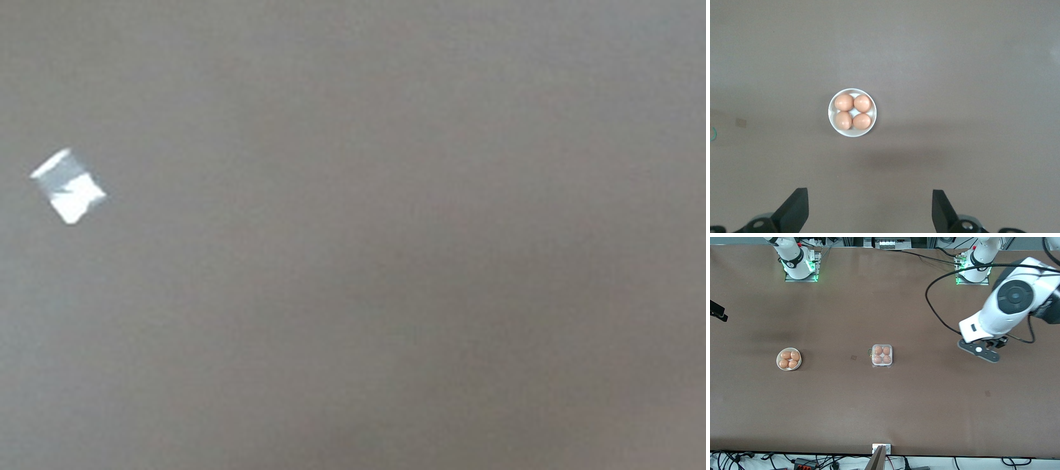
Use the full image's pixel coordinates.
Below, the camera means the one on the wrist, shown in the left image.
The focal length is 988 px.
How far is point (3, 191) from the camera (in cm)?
47.3
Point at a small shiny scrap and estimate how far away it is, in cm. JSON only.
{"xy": [67, 188], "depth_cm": 47.0}
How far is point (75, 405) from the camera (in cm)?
50.5
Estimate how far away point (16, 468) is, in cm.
52.1
